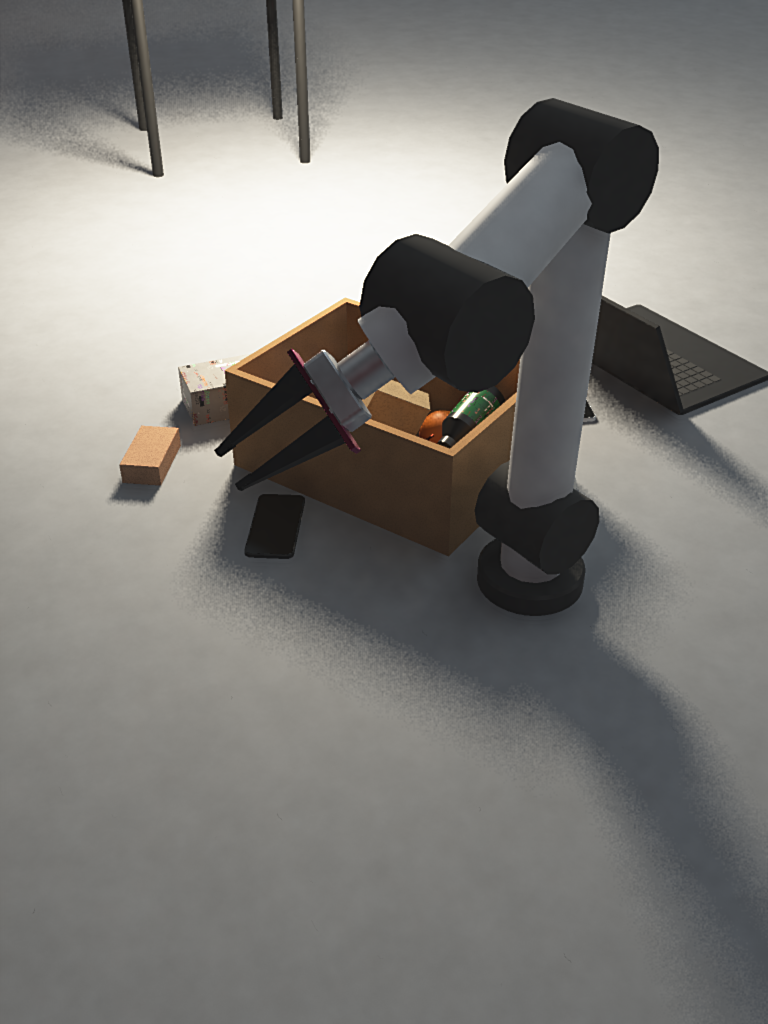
**Question:** Guess how far the laptop at <649, 365> is from the lens. Give it in m.
**Answer:** 1.79 m.

**Question:** Tell me the distance from the viewpoint to the point at <724, 623>. Give it in m.
**Answer:** 1.42 m.

**Question:** Let me check the distance from the phone at <275, 526> to the point at <26, 171>. Give it in m.
**Answer:** 1.68 m.

**Question:** What's the z-distance of the point at <94, 495> from the camera, in m?
**Answer:** 1.65 m.

**Question:** Could you tell me how far apart the laptop at <649, 365> and the box at <398, 407> really are, in m?
**Answer:** 0.45 m.

**Question:** Between the point at <543, 615> and the point at <26, 171>, which is at greater depth?
**Answer:** The point at <26, 171>.

